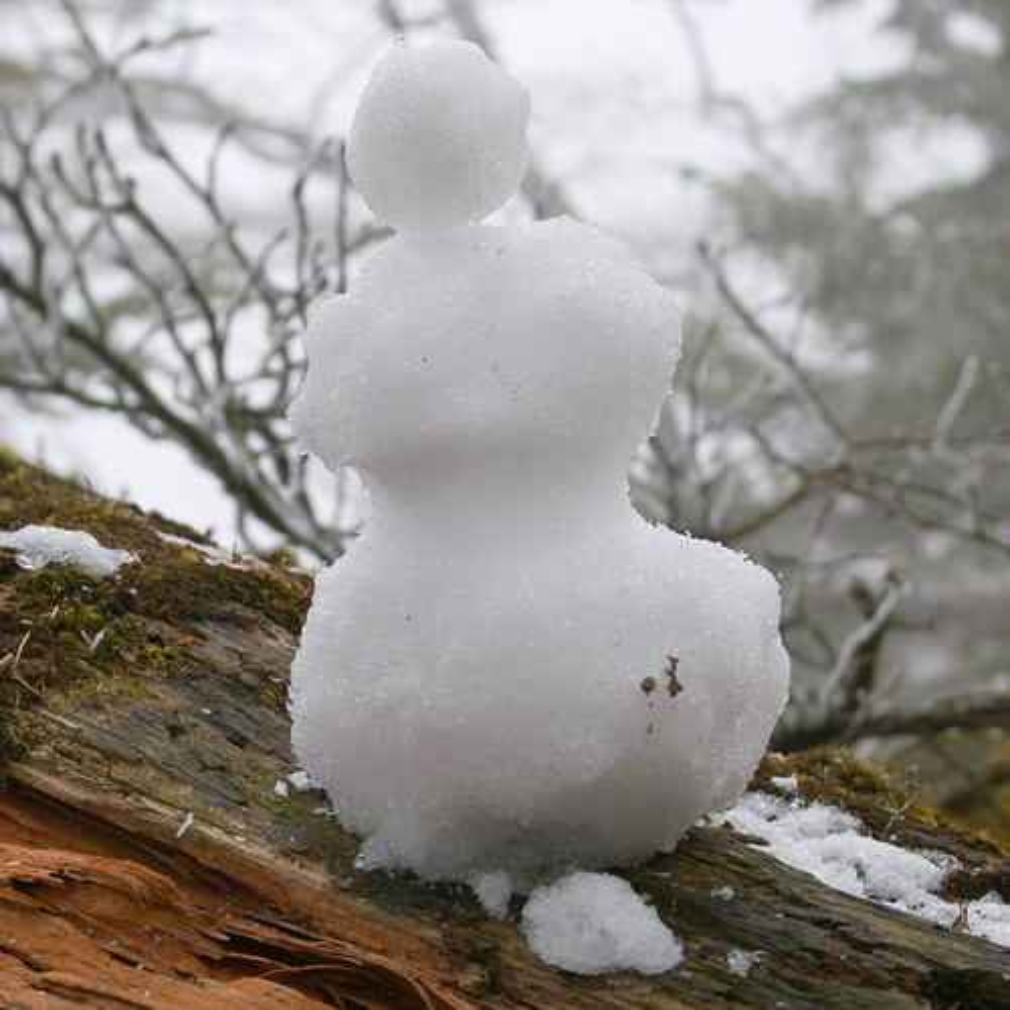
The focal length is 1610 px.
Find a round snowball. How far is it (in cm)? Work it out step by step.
Pixel: (439, 136)
Opposite edges: (394, 227), (479, 49)
Span in the image = √((479 - 394)² + (227 - 49)²) = 197 px
Actual span ≈ 6.3 cm
Distance = focal length · actual span / span in the image = 1610 · 6.3 / 197 = 51.5 cm
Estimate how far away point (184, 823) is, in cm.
52.8
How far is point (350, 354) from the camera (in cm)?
50.3
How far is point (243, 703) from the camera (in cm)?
59.3
